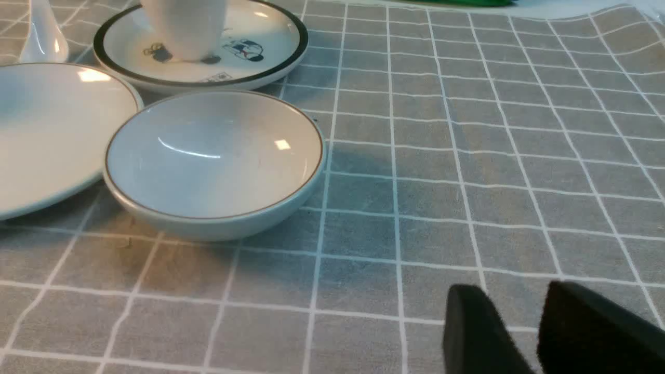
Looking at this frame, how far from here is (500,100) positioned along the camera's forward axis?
0.406m

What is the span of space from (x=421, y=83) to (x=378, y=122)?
76 mm

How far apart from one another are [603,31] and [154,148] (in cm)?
49.1

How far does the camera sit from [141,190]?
10.43 inches

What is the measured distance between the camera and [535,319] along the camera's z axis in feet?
0.821

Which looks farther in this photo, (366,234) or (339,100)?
(339,100)

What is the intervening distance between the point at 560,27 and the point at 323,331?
0.459 m

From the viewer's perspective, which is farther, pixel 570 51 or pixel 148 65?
pixel 570 51

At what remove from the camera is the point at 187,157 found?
298mm

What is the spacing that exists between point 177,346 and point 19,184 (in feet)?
0.486

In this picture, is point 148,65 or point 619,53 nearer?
point 148,65

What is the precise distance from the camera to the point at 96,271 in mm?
254

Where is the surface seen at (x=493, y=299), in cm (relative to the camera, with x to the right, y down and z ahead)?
(8.3, 5.7, 25.7)

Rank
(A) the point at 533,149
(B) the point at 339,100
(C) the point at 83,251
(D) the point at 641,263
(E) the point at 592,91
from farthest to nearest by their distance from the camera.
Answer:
(E) the point at 592,91
(B) the point at 339,100
(A) the point at 533,149
(D) the point at 641,263
(C) the point at 83,251

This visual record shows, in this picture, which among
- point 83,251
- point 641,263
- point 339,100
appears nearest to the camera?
point 83,251

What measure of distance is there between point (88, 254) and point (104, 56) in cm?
19.8

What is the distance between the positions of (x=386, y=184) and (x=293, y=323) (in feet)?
0.398

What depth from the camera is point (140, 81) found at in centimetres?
36.4

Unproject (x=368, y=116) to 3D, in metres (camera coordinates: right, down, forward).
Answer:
(0.021, -0.064, 0.376)

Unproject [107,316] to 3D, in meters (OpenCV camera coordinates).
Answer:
(-0.116, 0.060, 0.235)

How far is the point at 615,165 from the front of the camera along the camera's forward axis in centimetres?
35.0

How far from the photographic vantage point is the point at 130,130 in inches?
11.26

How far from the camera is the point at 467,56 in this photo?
0.461 meters
